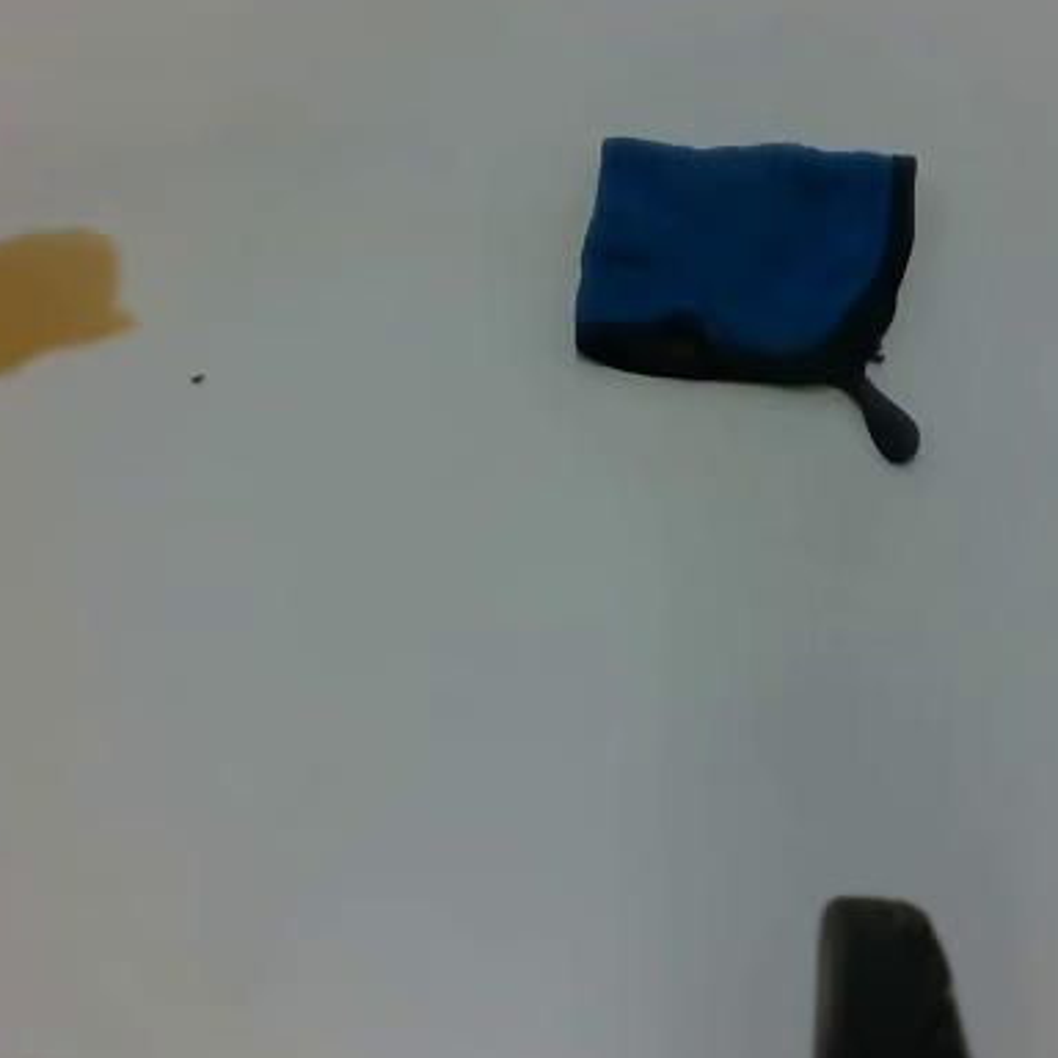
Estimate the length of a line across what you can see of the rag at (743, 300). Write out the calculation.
Actual size ≈ 11.3 cm
Endpoints: (576, 295), (893, 306)
Size in the image = √((893 - 576)² + (306 - 295)²) = 317 px
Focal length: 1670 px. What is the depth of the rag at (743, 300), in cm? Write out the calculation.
Depth = focal length × actual size / size in the image = 1670 × 11.3 / 317 = 59.5 cm
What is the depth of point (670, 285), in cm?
60.4
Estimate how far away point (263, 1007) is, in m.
0.477
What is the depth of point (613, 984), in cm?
47.9
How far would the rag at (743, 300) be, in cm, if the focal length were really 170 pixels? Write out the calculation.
Depth = focal length × actual size / size in the image = 170 × 11.3 / 317 = 6.1 cm
